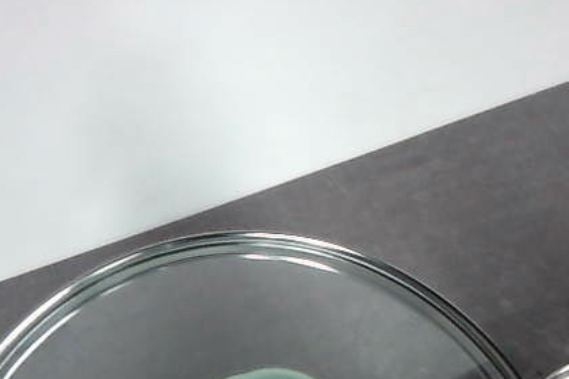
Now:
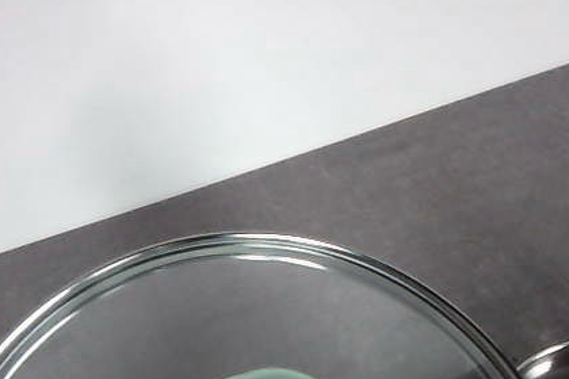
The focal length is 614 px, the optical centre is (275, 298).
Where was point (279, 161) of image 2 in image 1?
[298, 177]
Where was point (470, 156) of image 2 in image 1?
[489, 168]
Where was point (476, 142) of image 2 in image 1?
[495, 155]
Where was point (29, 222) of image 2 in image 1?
[53, 242]
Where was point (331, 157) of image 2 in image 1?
[349, 172]
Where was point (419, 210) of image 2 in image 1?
[438, 224]
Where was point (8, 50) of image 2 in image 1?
[33, 76]
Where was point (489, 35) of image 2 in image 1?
[506, 48]
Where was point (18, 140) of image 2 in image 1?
[42, 162]
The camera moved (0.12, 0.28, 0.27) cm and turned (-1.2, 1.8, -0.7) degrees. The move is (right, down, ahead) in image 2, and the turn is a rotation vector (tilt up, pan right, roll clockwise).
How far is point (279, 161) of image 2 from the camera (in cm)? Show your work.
Match in image 1: (298, 177)
Lens distortion: small
Corrected for the turn = (298, 177) rotated by (1.2, -1.8, 0.7) degrees = (280, 164)
Shift in y = 164 - 161 = 3 px, too small to triangulate
Depth by eye ≈ 62.3 cm
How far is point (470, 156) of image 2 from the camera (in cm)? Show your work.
Match in image 1: (489, 168)
Lens distortion: small
Corrected for the turn = (489, 168) rotated by (1.2, -1.8, 0.7) degrees = (470, 158)
Shift in y = 158 - 156 = 2 px, too small to triangulate
Depth by eye ≈ 62.2 cm
